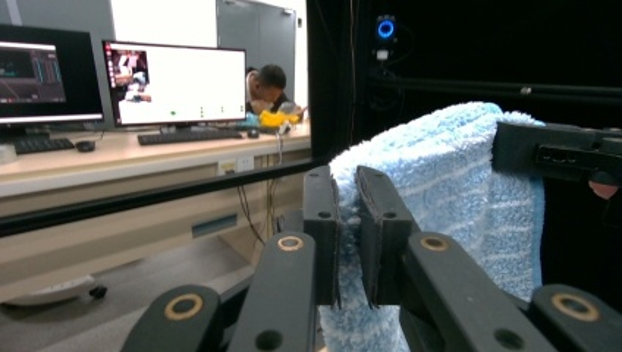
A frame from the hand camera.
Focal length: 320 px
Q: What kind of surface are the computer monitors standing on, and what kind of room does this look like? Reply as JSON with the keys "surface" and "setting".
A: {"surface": "desk", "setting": "office or lab"}
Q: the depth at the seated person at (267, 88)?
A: 1.82 metres
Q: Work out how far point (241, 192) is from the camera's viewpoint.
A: 1.46 metres
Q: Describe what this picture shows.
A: Dark gripper jaws are holding a fluffy blue towel, with a desk, two computer monitors and a person in the background.
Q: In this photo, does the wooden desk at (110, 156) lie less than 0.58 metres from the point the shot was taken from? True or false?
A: false
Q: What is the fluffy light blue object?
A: It is a towel.
